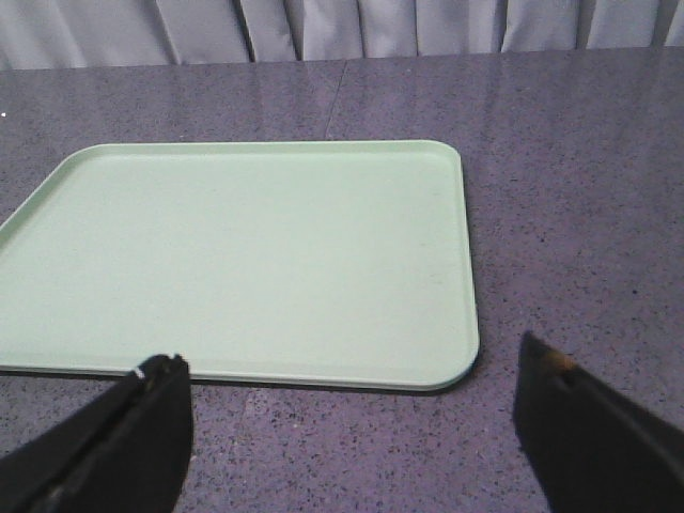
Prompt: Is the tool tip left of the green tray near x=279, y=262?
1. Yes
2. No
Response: 2.

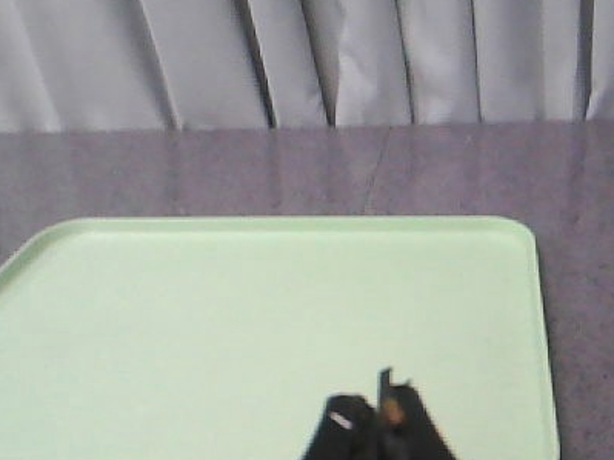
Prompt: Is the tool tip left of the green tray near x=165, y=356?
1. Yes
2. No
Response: 2.

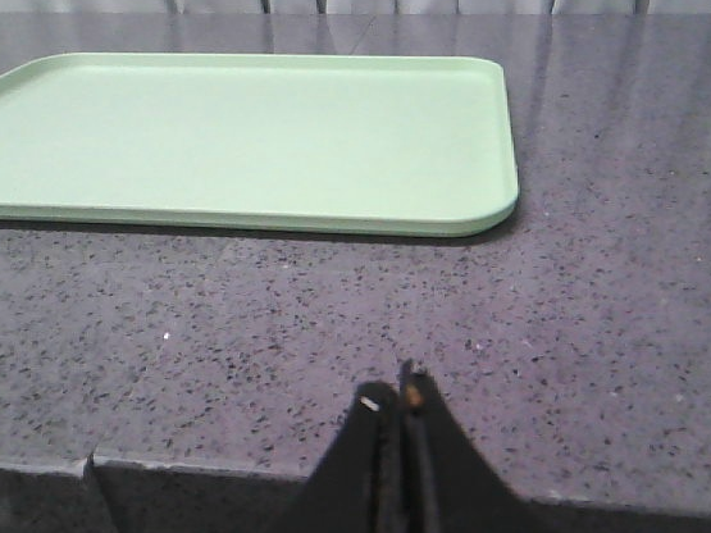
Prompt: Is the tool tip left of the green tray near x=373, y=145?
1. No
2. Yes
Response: 1.

